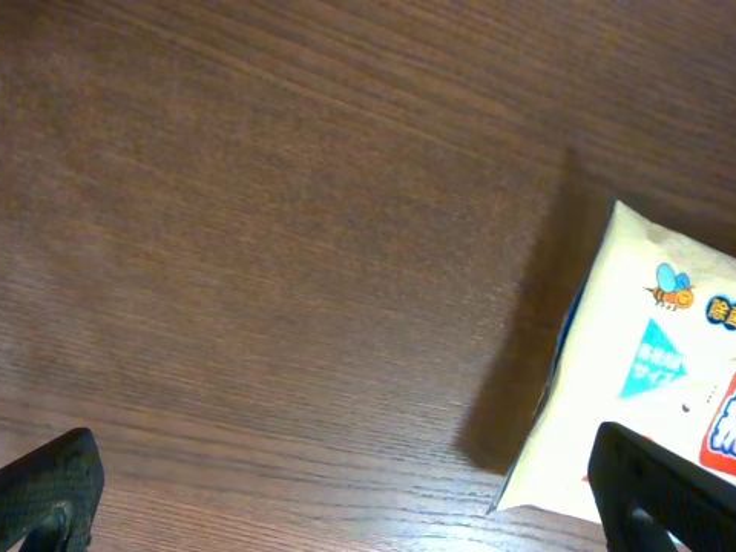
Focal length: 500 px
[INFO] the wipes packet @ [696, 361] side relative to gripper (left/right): right
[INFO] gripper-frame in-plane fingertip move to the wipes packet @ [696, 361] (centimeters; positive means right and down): (13.8, 4.4)
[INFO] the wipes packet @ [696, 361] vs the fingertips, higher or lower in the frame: higher
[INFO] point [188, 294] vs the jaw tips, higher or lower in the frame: higher
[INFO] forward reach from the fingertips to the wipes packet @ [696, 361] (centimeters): 9.0
